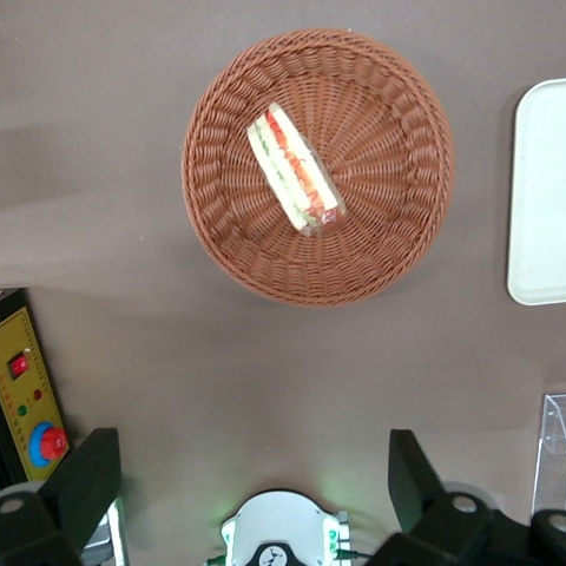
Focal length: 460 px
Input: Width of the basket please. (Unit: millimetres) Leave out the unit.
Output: 288
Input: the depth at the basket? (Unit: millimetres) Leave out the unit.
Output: 502
